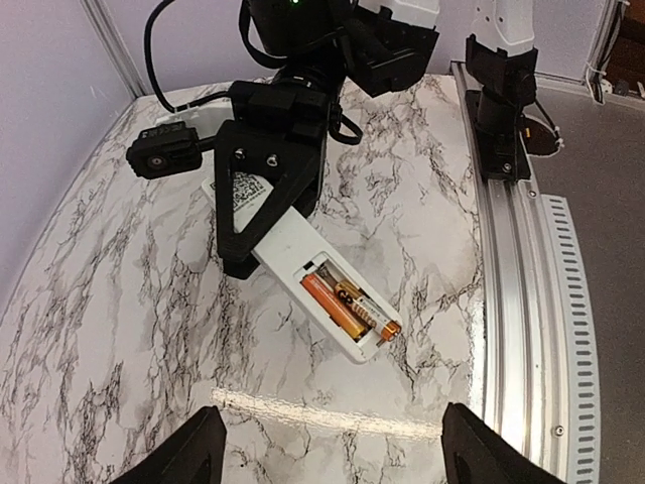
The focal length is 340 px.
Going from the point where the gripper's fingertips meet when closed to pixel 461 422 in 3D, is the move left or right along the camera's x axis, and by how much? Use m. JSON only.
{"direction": "right", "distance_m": 0.033}

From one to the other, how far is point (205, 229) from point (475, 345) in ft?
1.113

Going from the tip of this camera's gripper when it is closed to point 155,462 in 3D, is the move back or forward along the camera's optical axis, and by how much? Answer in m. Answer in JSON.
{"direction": "back", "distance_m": 0.034}

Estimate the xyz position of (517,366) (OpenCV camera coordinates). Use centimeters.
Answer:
(17.7, 11.0, 27.3)

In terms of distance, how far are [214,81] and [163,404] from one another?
66.7 centimetres

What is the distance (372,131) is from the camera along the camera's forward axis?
18.40 inches

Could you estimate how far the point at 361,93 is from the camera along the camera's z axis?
0.526 metres

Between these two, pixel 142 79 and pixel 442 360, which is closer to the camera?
pixel 442 360

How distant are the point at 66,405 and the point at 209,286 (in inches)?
9.86

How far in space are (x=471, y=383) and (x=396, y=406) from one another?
0.071 meters

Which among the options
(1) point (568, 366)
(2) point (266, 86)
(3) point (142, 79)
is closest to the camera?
(2) point (266, 86)

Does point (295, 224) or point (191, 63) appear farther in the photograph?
point (191, 63)

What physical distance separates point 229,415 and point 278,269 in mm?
191

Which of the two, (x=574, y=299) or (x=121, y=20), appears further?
(x=121, y=20)

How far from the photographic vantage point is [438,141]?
44.1cm

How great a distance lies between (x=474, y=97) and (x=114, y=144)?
2.222 ft

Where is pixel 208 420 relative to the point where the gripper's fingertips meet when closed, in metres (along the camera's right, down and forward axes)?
(-0.035, -0.005, -0.011)

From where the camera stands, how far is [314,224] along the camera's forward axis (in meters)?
0.392

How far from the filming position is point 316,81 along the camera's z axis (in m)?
0.233

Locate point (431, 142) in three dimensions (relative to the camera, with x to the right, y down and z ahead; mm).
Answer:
(143, -147, 442)

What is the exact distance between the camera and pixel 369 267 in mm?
353

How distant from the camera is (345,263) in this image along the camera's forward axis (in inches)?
7.47

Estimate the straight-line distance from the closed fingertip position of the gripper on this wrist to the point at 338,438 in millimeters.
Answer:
206

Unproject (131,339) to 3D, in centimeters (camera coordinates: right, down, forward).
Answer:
(-23.0, 10.5, 34.3)

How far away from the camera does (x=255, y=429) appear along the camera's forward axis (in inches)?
10.97

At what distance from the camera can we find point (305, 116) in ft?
0.635

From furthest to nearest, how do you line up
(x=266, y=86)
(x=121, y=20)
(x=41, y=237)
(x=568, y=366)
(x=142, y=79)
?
(x=142, y=79) → (x=121, y=20) → (x=41, y=237) → (x=568, y=366) → (x=266, y=86)
